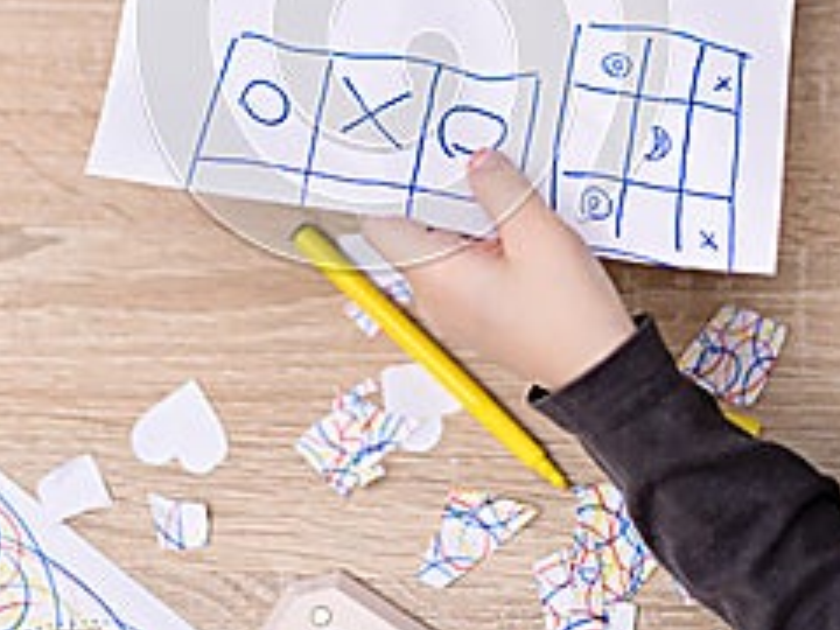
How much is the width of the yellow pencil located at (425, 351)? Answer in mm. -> Around 9 mm
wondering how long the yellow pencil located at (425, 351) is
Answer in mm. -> Around 119 mm
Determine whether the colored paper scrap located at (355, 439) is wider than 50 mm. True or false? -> False
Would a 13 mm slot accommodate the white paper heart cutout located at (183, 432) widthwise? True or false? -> False
